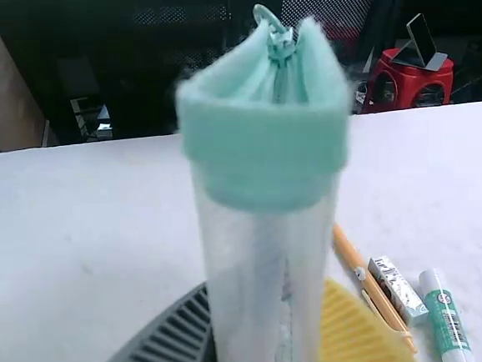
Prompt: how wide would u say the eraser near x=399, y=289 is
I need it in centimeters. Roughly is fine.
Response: 2

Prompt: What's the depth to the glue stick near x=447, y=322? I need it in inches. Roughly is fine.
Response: 10

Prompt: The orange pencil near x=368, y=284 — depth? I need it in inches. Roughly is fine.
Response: 12

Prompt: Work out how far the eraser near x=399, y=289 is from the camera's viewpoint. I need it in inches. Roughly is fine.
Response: 11

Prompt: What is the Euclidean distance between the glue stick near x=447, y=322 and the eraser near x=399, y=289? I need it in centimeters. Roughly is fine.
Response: 4

